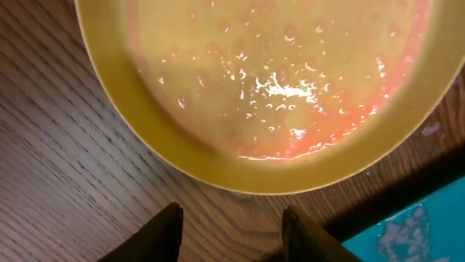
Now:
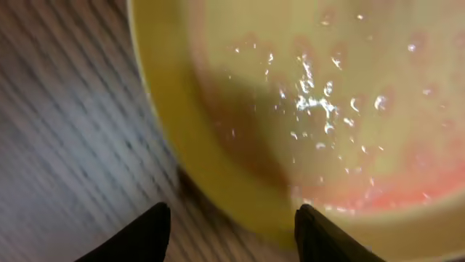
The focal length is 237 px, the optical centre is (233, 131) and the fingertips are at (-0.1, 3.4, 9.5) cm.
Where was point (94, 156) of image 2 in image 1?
[86, 152]
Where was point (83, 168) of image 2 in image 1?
[80, 162]
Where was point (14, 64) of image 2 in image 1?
[18, 96]
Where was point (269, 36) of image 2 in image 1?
[188, 45]
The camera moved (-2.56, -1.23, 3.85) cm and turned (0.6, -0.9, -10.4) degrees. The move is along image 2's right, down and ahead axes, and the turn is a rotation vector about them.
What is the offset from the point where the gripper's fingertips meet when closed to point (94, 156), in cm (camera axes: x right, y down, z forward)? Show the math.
In image 1: (86, 152)
Lens distortion: small
Corrected for the turn = (86, 152) rotated by (-0.6, 0.9, 10.4) degrees = (89, 128)
Shift in y = 128 − 156 = -28 px
Pixels from centre = 128 − 131 = -3 px
Depth = (focal length × move down − pixels from centre × move ahead) / shift = (237 × (-1.23) − (-3) × 3.85) / (-28) = (-291.51 − (-11.55)) / (-28) = -279.96 / (-28) = 10.0 cm
Right of the camera = (x − centre x) × depth / focal length = (94 − 233) × 10.0 / 237 = -5.9 cm
Down from the camera = (y − centre y) × depth / focal length = (156 − 131) × 10.0 / 237 = 1.1 cm
Offset = (right, down, depth) − fingertips = (-5.9, 1.1, 10.0) − (-0.1, 3.4, 9.5) = (-5.8, -2.3, 0.5) cm
Would closing now pinch that exact spot? no
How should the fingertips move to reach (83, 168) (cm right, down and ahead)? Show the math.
In image 1: (80, 162)
Lens distortion: small
Corrected for the turn = (80, 162) rotated by (-0.6, 0.9, 10.4) degrees = (82, 137)
Shift in y = 137 − 168 = -31 px
Pixels from centre = 137 − 131 = 6 px
Depth = (focal length × move down − pixels from centre × move ahead) / shift = (237 × (-1.23) − 6 × 3.85) / (-31) = (-291.51 − 23.1) / (-31) = -314.61 / (-31) = 10.1 cm
Right of the camera = (x − centre x) × depth / focal length = (83 − 233) × 10.1 / 237 = -6.4 cm
Down from the camera = (y − centre y) × depth / focal length = (168 − 131) × 10.1 / 237 = 1.6 cm
Offset = (right, down, depth) − fingertips = (-6.4, 1.6, 10.1) − (-0.1, 3.4, 9.5) = (-6.3, -1.8, 0.6) cm
Would closing now pinch that exact spot? no
